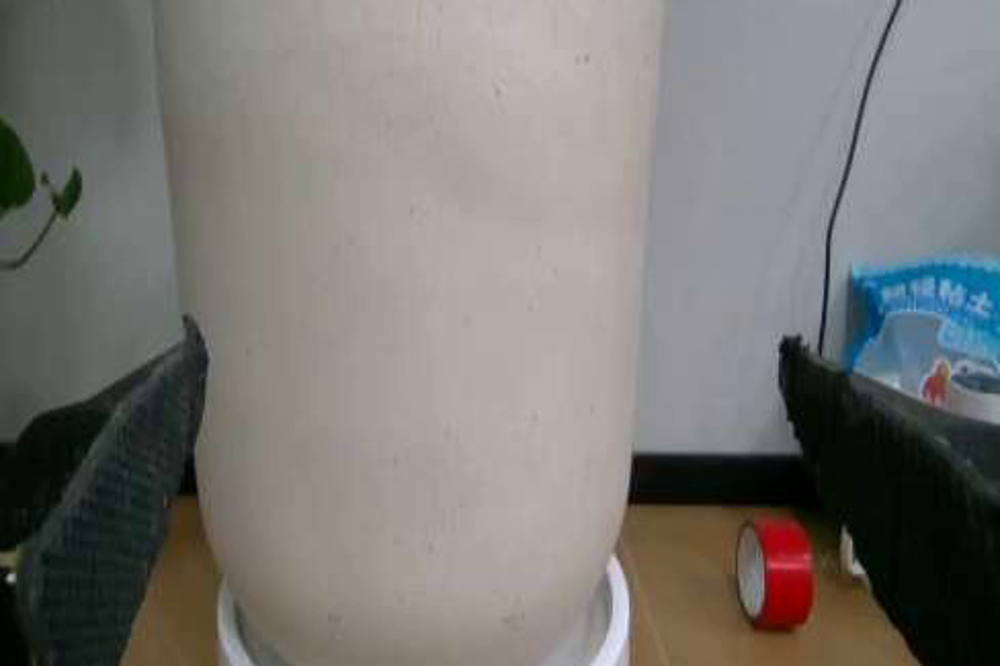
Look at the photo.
| closest to lens, the big white pot at pixel (x=410, y=119) or the red tape roll at pixel (x=775, y=554) | The big white pot. |
| the red tape roll at pixel (x=775, y=554) grasp width | 8 centimetres. |
| 3D distance between the red tape roll at pixel (x=775, y=554) and the big white pot at pixel (x=410, y=119) | 60 centimetres. |
